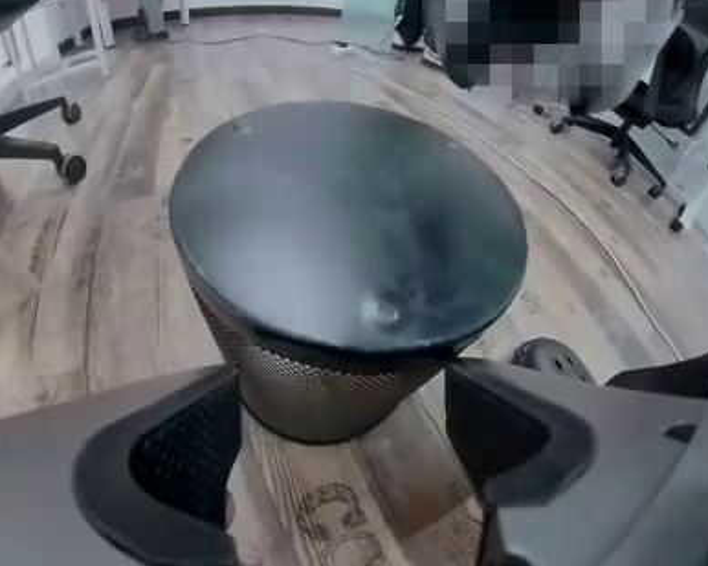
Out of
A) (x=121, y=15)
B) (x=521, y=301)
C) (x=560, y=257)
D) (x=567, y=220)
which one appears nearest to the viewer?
(x=521, y=301)

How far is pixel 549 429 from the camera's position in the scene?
0.046 meters

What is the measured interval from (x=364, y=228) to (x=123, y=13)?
3294 mm

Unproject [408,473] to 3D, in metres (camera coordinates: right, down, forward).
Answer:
(0.063, 0.224, 0.301)

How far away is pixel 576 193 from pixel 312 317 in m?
1.028

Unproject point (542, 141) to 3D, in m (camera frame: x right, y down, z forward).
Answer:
(0.795, -0.555, 0.935)

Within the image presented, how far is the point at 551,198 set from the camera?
679 mm

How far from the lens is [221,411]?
0.074 meters

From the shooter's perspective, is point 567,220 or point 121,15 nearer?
point 567,220

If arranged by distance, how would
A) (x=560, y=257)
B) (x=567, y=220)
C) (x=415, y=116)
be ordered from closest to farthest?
(x=560, y=257)
(x=567, y=220)
(x=415, y=116)

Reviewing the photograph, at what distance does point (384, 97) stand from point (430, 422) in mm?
1010

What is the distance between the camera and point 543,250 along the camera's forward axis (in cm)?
54.9

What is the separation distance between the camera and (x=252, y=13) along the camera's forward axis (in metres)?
1.789

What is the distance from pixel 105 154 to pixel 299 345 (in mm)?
785

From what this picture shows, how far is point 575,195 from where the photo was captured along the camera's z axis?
28.67 inches

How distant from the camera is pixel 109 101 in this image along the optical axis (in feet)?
2.050

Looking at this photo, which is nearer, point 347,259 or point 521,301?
point 347,259

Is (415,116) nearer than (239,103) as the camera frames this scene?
No

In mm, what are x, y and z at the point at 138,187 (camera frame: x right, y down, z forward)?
(-442, -179, 454)

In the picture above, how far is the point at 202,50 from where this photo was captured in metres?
1.006

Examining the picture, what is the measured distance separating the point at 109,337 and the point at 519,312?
0.634m

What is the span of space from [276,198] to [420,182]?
59mm

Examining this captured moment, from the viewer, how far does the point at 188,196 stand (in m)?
0.092
